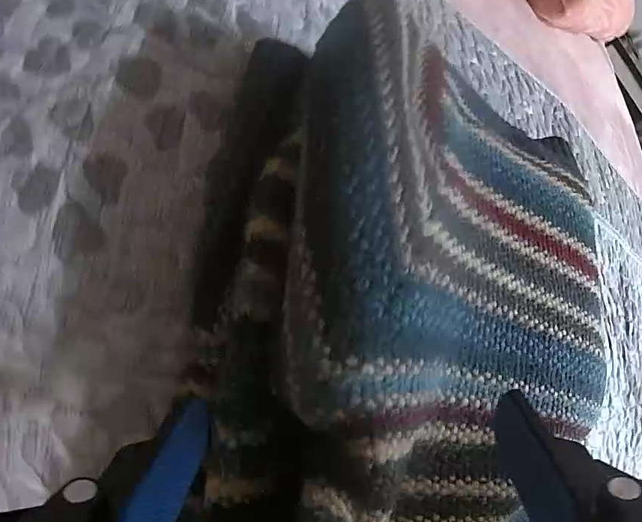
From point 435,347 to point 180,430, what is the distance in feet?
0.27

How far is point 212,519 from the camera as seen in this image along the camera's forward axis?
0.12 metres

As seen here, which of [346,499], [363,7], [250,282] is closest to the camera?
[346,499]

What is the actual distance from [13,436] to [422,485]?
14.8 cm

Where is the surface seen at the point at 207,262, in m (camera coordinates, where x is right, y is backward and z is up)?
(-0.047, -0.187, 0.000)

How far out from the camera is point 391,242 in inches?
5.26

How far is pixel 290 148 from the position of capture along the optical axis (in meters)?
0.17

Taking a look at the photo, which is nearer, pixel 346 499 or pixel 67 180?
pixel 346 499

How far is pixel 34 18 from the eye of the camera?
16.4 cm

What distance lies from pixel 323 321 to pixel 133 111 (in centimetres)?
13.2

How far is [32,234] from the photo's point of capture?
0.15m

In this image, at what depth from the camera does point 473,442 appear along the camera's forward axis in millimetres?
160

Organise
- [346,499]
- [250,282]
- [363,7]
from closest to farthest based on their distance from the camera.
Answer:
1. [346,499]
2. [250,282]
3. [363,7]

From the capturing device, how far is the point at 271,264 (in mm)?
148

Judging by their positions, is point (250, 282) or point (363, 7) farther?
point (363, 7)

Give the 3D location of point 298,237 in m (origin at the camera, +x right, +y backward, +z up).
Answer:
(-0.007, -0.140, 0.007)

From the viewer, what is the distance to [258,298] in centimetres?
14.5

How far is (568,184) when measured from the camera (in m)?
0.24

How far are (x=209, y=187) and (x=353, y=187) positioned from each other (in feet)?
0.28

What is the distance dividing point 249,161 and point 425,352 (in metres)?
0.12

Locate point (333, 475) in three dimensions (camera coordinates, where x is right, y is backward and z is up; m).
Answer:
(0.003, -0.118, -0.060)

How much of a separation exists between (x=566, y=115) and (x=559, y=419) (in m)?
0.47
